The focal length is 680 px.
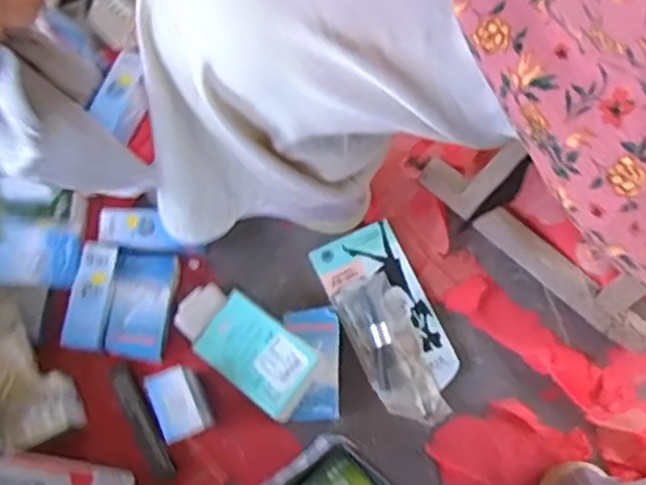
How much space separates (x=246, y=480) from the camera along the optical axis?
669 millimetres

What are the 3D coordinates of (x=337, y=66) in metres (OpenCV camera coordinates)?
(0.007, -0.081, 0.311)

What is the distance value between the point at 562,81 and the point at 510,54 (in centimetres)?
2.3

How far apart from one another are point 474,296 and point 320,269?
16.4cm

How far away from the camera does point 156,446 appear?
2.156ft

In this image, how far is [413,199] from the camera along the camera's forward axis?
0.73 m

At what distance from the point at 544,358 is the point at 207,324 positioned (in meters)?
0.34

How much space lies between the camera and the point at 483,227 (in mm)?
735

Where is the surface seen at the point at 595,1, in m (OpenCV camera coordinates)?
(0.083, -0.073, 0.206)

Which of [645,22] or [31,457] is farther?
[31,457]

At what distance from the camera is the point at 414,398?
667mm

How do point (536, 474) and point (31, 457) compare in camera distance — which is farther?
point (536, 474)

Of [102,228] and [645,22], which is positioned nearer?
[645,22]

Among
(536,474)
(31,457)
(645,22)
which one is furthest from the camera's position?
(536,474)

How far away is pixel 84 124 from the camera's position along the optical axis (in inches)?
17.09

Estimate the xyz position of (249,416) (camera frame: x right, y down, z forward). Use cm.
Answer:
(-7.5, 17.6, 68.5)

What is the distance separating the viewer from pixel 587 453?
0.67 m

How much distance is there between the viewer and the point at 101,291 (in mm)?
654

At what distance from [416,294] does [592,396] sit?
0.668 feet

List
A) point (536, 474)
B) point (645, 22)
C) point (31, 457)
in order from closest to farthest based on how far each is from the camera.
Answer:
1. point (645, 22)
2. point (31, 457)
3. point (536, 474)

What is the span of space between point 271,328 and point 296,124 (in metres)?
0.31

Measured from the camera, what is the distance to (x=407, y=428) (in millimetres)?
674

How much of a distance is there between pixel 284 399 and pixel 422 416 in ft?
0.47
